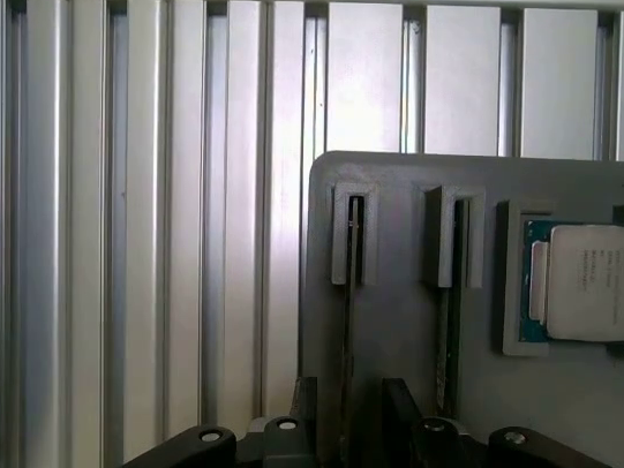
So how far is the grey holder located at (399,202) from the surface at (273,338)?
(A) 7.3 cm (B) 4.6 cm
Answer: A
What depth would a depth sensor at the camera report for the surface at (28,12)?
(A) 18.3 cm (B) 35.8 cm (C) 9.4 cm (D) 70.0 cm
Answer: A
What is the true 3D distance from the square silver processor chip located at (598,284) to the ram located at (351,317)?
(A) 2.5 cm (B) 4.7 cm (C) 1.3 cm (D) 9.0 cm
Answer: D
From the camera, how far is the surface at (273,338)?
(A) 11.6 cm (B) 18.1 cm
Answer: B
